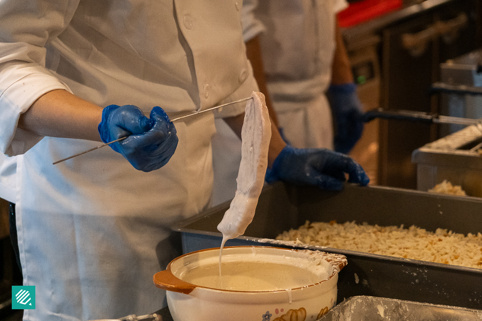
the pile of breadcrumbs at (448, 189) z distance from camera = 1.6 m
the blue nitrile glove at (315, 168) z distance from camera = 1.6 m
the bowl rim at (188, 287) z distance from camera = 1.1 m
